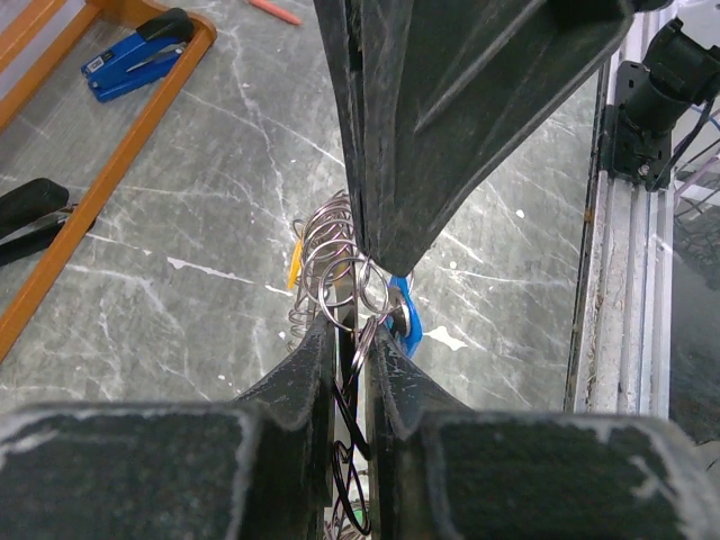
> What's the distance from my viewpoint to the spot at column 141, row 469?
32 mm
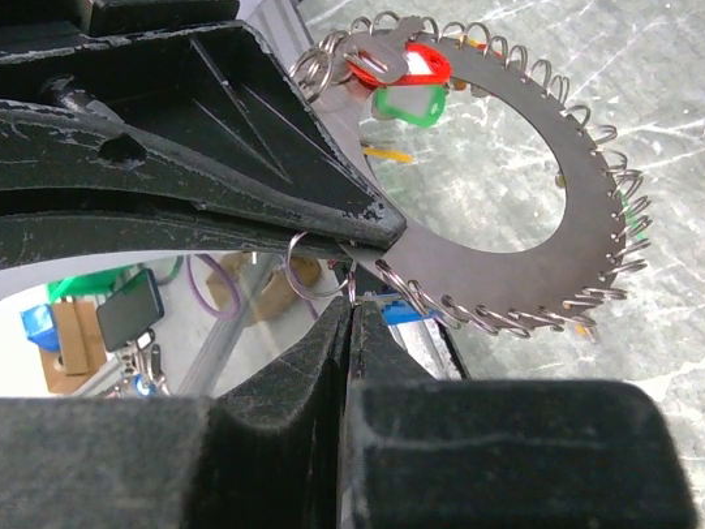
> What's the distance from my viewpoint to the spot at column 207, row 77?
141 mm
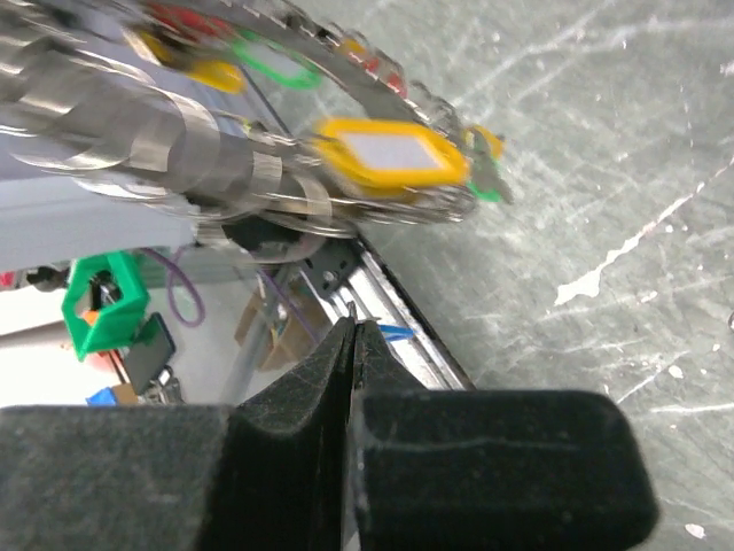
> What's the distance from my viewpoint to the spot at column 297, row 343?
537 mm
